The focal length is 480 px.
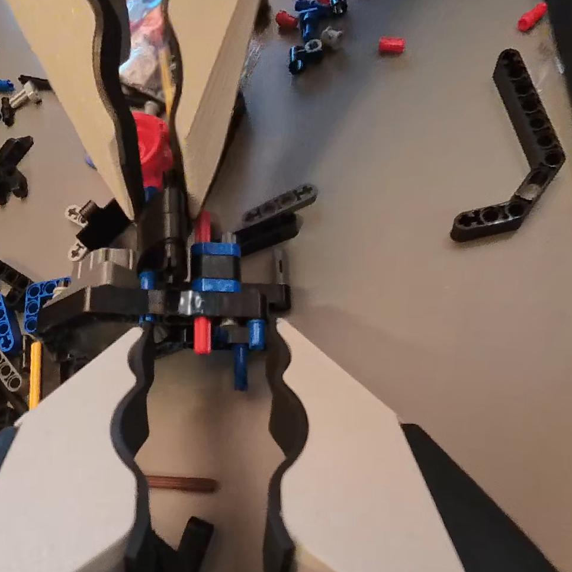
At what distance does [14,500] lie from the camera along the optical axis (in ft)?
0.216

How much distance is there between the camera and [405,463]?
84 millimetres

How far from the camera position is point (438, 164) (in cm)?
20.6

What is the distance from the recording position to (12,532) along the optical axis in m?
0.060

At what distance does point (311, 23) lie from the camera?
243mm

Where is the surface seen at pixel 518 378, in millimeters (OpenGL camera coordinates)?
(73, -32, -164)

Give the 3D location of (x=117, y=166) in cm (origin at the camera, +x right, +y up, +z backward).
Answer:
(-4.7, 3.2, -13.4)

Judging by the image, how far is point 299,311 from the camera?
0.185 metres

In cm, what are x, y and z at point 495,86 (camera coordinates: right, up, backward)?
(7.8, 7.3, -21.9)

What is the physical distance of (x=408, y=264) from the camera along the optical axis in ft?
0.618

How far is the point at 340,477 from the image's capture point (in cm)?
7.9

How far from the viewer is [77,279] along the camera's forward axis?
0.148 m
